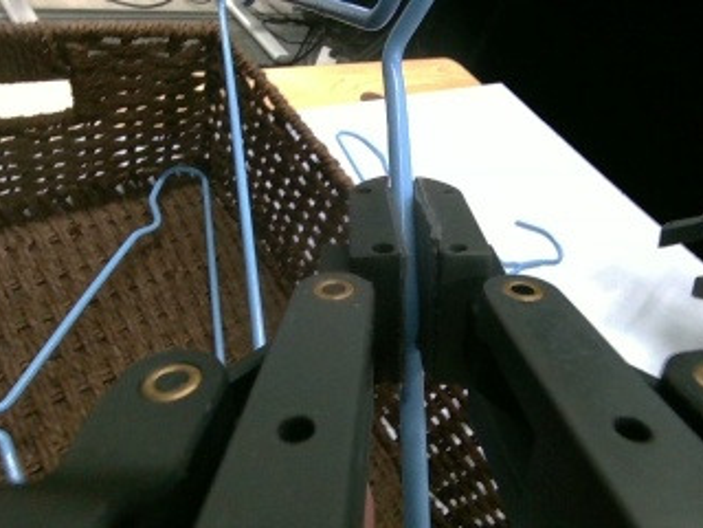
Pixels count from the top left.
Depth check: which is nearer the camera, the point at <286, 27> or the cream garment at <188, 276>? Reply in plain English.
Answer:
This image doesn't seem to have a cream garment in it.
